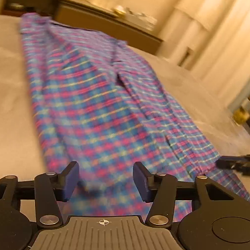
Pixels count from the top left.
> Which one is closer up, pixel (x=179, y=9) or pixel (x=214, y=246)?
Pixel (x=214, y=246)
> Give me the depth of pixel (x=145, y=7). I need it in m.
1.81 metres
> Calculate the distance from pixel (x=163, y=45) to pixel (x=232, y=52). I need it in m.
0.78 metres
> Range to pixel (x=238, y=42)? I need it in m.
1.59 metres
> Quick one: depth of pixel (x=163, y=45)? I need it in m.
1.94 metres
> Let me know the depth of pixel (x=132, y=5). I need it in m.
1.75 metres
> Work out how far pixel (x=179, y=9) is from pixel (x=238, y=42). I need it in m.
0.73 metres
> Please tell me the depth of pixel (x=232, y=52) as seen from the camera. I need it in m.
1.65 metres
